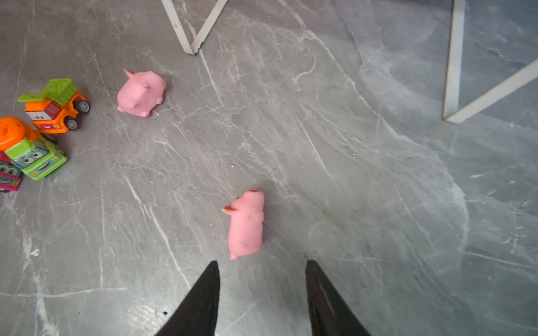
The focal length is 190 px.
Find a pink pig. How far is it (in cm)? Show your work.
Pixel: (141, 92)
Edge pixels: (136, 115), (145, 72)
Size in pixels = sqrt((145 - 136)**2 + (115 - 72)**2) = 44 px
Actual size ~ 4.1 cm
Depth = focal length * actual size / size in pixels = 190 * 4.1 / 44 = 17.7 cm
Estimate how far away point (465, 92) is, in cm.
19.3
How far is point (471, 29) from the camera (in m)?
0.22
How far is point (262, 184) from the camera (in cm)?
17.3
